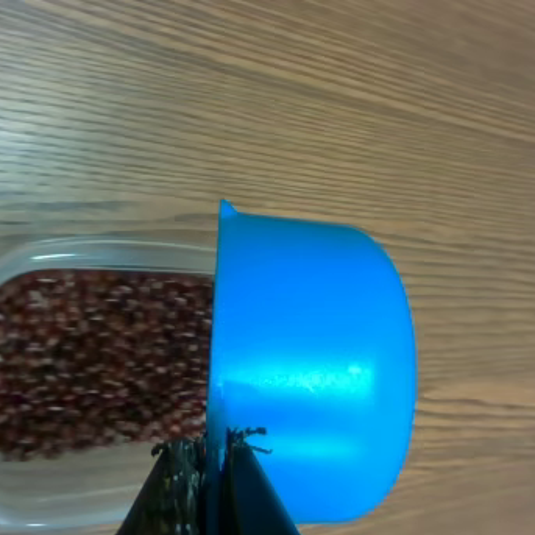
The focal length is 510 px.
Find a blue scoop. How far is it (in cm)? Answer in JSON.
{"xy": [312, 337], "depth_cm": 10.0}
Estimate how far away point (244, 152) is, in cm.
30.6
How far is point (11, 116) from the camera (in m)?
0.249
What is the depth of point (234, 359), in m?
0.096
